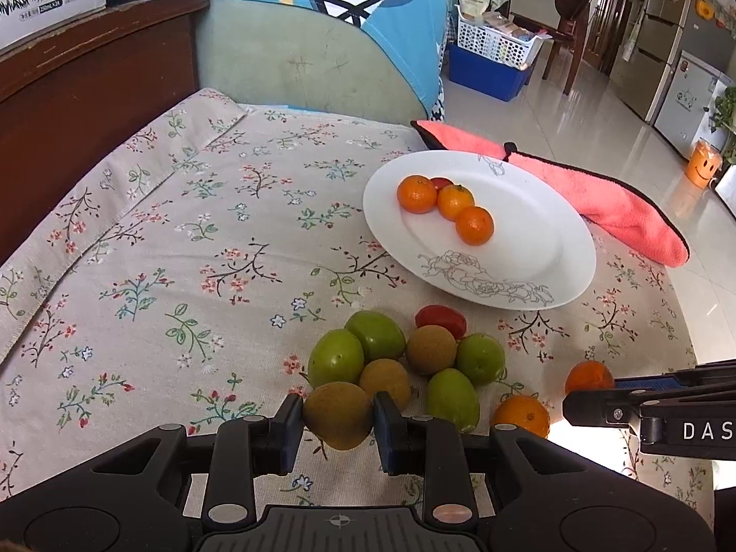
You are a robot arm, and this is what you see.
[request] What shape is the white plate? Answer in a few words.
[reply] Round.
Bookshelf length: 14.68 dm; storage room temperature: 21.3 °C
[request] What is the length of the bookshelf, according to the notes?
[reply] The bookshelf is 14.68 dm long.
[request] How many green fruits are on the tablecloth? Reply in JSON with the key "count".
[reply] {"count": 4}
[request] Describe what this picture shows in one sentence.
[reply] A black gripper holds a round brown fruit above a flowery cloth, with more fruit and a white plate nearby.
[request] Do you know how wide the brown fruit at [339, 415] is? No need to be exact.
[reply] 3 cm.
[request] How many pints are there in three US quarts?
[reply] There are six pints in three US quarts.
